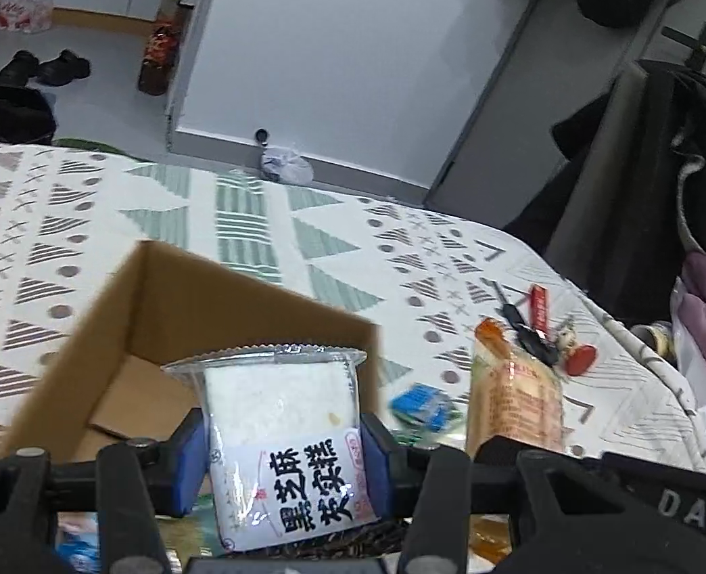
What distance separates the spot at pixel (338, 3) from the camera?
Answer: 1.28 m
which is deeper the spot at pixel (377, 302) or the spot at pixel (88, 481)
Answer: The spot at pixel (377, 302)
Distance of the spot at pixel (278, 239) relative to the spot at pixel (417, 18)?
Answer: 1.19 m
